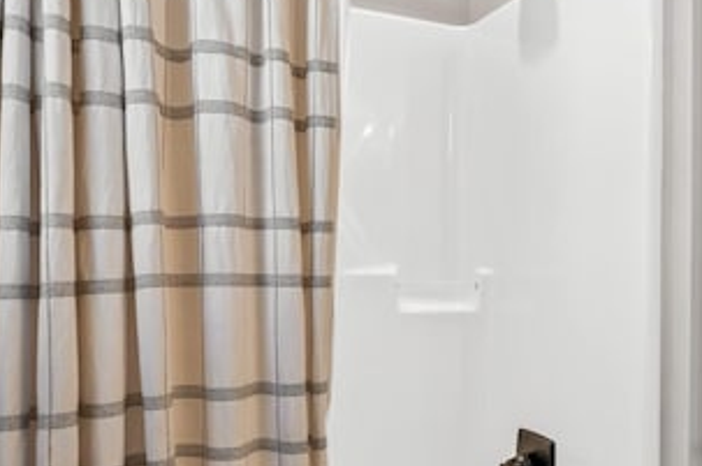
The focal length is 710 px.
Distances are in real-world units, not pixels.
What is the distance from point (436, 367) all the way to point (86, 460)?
1260 mm

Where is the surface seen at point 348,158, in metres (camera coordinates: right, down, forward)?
(0.01, -0.21, 2.07)

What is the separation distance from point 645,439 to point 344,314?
0.94 meters

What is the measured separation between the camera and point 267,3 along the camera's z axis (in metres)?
1.13

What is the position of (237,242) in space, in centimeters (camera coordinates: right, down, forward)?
(-15, 2, 106)

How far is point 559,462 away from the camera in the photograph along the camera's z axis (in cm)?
162

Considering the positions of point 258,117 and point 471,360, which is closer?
point 258,117

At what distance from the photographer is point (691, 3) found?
1.31 metres

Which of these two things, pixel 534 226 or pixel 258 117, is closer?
pixel 258 117

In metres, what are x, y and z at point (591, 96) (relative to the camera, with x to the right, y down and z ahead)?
(0.54, -0.30, 1.54)

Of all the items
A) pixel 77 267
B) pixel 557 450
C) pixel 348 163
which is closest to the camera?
pixel 77 267

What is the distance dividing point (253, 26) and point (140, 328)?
0.48 metres

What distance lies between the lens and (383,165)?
2.10 metres

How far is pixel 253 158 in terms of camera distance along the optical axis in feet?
3.70

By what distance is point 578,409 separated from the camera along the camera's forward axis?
1.57 metres

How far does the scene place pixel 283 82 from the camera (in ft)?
3.65

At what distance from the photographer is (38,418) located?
0.96 metres

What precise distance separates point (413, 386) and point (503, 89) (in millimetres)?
890

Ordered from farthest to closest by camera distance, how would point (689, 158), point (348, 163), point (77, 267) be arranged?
1. point (348, 163)
2. point (689, 158)
3. point (77, 267)

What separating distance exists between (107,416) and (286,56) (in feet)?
1.86

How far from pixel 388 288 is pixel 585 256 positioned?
2.24 ft

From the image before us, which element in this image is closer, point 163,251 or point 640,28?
point 163,251

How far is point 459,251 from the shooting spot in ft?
7.03
